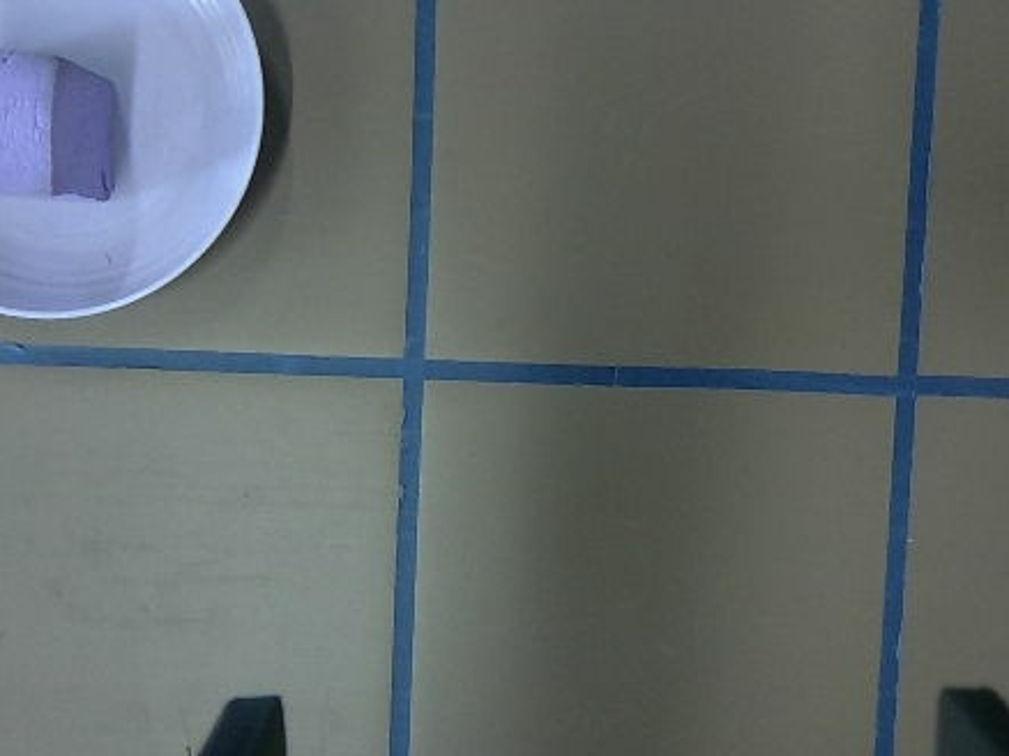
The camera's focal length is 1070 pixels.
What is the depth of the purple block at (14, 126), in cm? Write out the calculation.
Actual size ~ 6.0 cm
Edges: (9, 195), (20, 53)
Size in pixels = sqrt((20 - 9)**2 + (195 - 53)**2) = 142 px
Depth = focal length * actual size / size in pixels = 1070 * 6.0 / 142 = 45.2 cm
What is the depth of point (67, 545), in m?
0.52
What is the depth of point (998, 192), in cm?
51.7
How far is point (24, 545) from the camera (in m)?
0.52
